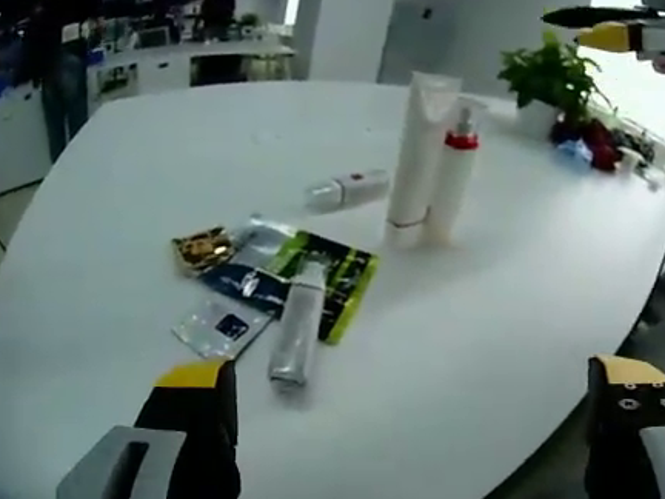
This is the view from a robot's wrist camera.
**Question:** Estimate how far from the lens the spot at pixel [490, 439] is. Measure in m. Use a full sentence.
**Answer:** The spot at pixel [490, 439] sits 0.184 m from the camera.

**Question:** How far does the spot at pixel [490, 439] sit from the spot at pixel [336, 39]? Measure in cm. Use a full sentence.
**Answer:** From the spot at pixel [336, 39] to the spot at pixel [490, 439] it is 288.0 cm.

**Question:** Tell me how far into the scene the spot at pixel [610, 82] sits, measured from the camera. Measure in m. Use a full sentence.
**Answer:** Relative to the camera, the spot at pixel [610, 82] sits at a depth of 1.367 m.

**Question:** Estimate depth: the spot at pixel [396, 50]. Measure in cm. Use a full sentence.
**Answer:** The spot at pixel [396, 50] appears at a camera distance of 304.8 cm.

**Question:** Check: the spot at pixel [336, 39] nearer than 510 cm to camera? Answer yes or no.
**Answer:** Yes.

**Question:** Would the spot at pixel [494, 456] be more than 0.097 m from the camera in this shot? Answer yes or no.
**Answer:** Yes.

